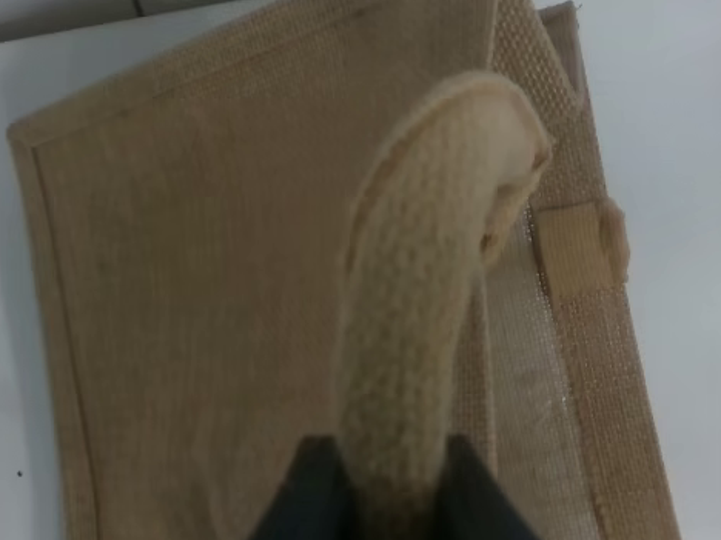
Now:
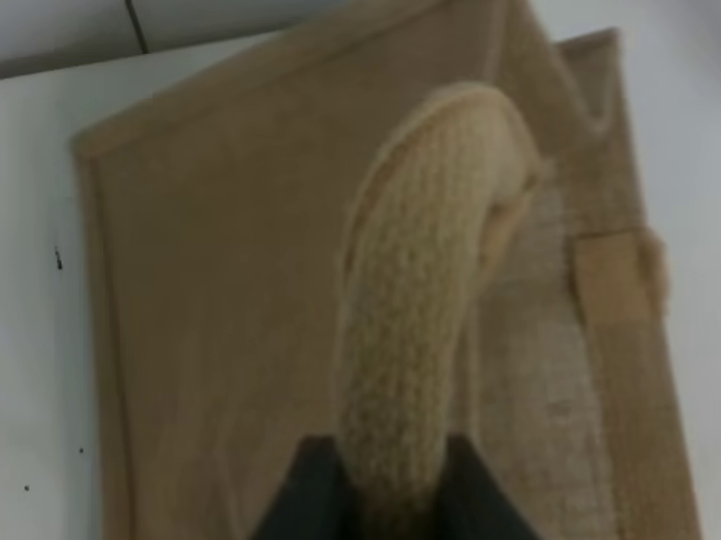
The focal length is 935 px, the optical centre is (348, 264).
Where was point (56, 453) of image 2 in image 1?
[49, 435]
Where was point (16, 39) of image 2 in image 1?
[5, 3]
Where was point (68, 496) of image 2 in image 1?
[62, 479]
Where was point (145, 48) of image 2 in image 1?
[140, 10]
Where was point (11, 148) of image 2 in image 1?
[1, 118]
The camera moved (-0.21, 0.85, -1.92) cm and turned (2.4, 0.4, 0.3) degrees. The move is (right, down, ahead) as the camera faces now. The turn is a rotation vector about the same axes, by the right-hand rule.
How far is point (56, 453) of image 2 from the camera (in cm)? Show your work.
Match in image 1: (49, 435)
Lens distortion: small
Corrected for the turn = (49, 435) rotated by (-2.4, -0.4, -0.3) degrees = (40, 478)
Parallax in y = 478 - 453 = 25 px
Pixels from centre = 478 - 264 = 214 px
Depth = (focal length * move down - pixels from centre * move ahead) / parallax = (935 * 0.85 - 214 * (-1.92)) / 25 = (794.75 - (-410.88)) / 25 = 1205.63 / 25 = 48.2 cm
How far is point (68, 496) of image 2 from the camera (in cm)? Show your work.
Match in image 1: (62, 479)
Lens distortion: small
Corrected for the turn = (62, 479) rotated by (-2.4, -0.4, -0.3) degrees = (53, 523)
Parallax in y = 523 - 496 = 27 px
Pixels from centre = 523 - 264 = 259 px
Depth = (focal length * move down - pixels from centre * move ahead) / parallax = (935 * 0.85 - 259 * (-1.92)) / 27 = (794.75 - (-497.28)) / 27 = 1292.03 / 27 = 47.9 cm
